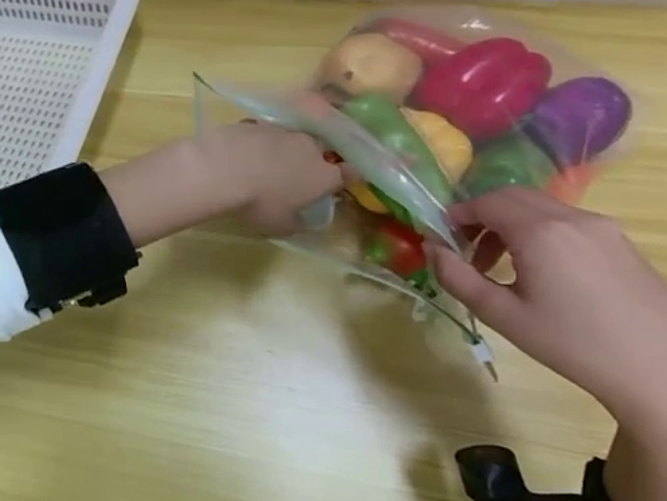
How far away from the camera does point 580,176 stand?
0.470m

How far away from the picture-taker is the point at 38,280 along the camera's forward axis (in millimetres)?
251

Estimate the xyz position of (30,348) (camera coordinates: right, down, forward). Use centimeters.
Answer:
(-21.6, 8.3, 41.8)

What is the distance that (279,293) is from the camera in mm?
467

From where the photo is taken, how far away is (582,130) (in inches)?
18.26

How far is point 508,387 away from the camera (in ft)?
1.531

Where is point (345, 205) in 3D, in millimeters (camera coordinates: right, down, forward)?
(8, -38, 494)

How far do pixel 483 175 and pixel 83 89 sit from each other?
0.275m

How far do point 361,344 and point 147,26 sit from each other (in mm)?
369

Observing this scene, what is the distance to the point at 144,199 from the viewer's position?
0.270 m

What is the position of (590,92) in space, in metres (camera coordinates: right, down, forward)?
(0.164, -0.119, 0.489)

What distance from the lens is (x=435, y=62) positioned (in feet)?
1.647

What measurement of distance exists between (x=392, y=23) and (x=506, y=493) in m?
0.386

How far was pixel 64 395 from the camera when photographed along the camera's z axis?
16.30 inches

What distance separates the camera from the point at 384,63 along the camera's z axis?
47.0 centimetres
